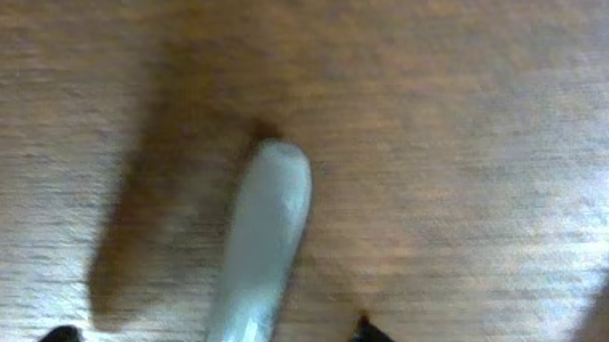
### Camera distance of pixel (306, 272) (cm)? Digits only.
9.2

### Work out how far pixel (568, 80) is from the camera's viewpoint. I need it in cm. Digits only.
7.9

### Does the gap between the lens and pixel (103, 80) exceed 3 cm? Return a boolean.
True

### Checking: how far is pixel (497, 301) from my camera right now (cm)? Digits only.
9.5

